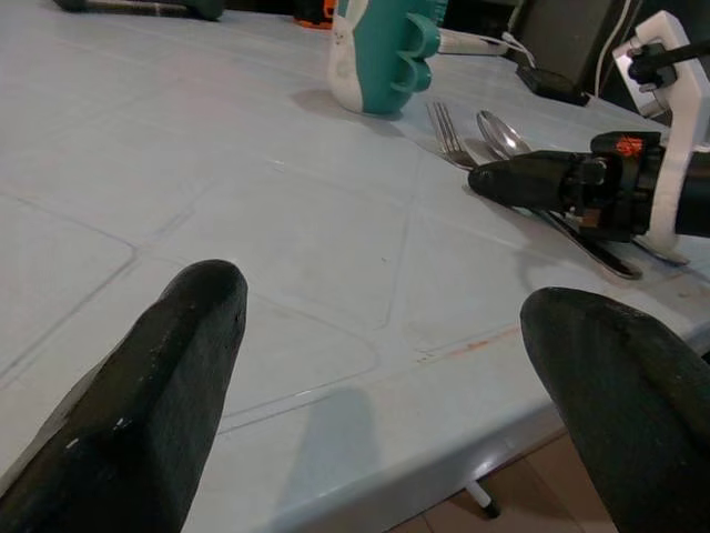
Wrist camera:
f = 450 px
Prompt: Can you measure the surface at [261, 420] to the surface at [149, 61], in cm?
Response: 40.7

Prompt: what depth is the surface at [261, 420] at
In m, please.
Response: 0.141

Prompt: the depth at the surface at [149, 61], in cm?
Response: 42.1

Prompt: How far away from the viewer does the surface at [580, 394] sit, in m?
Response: 0.081

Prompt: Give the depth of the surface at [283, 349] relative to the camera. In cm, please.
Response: 16.6

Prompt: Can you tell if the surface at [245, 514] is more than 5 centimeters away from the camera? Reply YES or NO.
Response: YES

